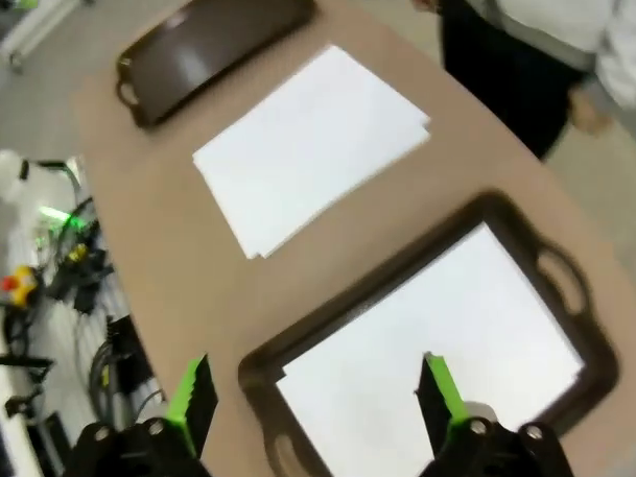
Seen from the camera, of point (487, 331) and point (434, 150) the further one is point (434, 150).
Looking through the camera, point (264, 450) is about 379 millimetres away.
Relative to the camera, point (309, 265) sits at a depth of 472 millimetres.
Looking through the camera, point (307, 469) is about 389 millimetres away.
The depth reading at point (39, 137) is 2242 millimetres.
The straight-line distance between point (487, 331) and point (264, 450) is 289 millimetres.
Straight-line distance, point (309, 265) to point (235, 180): 176 millimetres.
